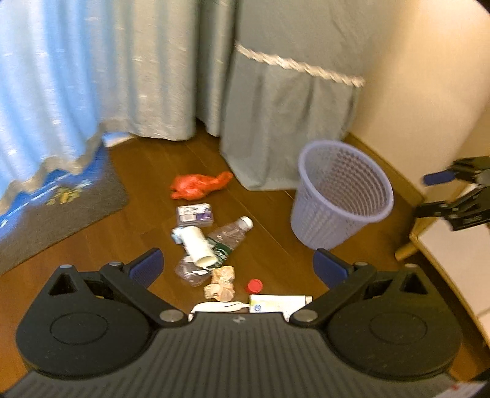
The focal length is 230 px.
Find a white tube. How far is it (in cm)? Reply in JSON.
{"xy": [276, 303], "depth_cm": 45.7}
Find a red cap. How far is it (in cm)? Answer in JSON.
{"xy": [255, 285], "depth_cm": 48.5}
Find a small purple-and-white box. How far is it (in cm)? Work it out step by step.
Position in the image: (195, 213)
Endpoints: (176, 218), (212, 214)
Size in pixels = sqrt((212 - 176)**2 + (218 - 214)**2) = 36 px
Real size ~ 9.3 cm
Depth = focal length * real size / size in pixels = 230 * 9.3 / 36 = 59.4 cm
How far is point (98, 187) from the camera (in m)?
0.613
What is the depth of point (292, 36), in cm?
40.1
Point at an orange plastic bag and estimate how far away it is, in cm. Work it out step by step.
Position in the image: (198, 186)
Endpoints: (170, 189), (227, 184)
Size in pixels = sqrt((227 - 170)**2 + (189 - 184)**2) = 57 px
Real size ~ 16.4 cm
Depth = focal length * real size / size in pixels = 230 * 16.4 / 57 = 66.2 cm
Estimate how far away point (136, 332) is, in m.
0.049
